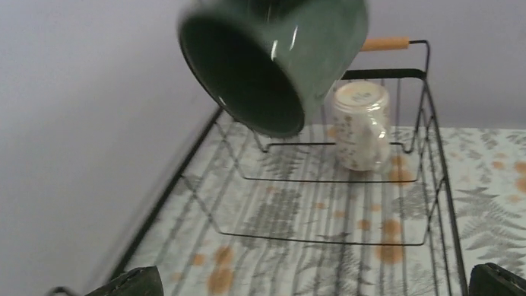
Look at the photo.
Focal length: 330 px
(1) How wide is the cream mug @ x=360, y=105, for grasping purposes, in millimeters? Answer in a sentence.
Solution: Side to side, the width of the cream mug @ x=360, y=105 is about 82 mm.
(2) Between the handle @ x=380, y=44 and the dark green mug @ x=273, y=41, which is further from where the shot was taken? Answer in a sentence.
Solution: Between the dark green mug @ x=273, y=41 and the handle @ x=380, y=44, the object deeper in the scene is the handle.
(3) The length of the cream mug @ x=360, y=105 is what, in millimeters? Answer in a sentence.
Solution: The true length of the cream mug @ x=360, y=105, not its pixel size, is 140 mm.
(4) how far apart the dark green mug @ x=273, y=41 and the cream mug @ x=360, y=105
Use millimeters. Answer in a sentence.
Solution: A straight line from the dark green mug @ x=273, y=41 to the cream mug @ x=360, y=105 would be 336 mm long.
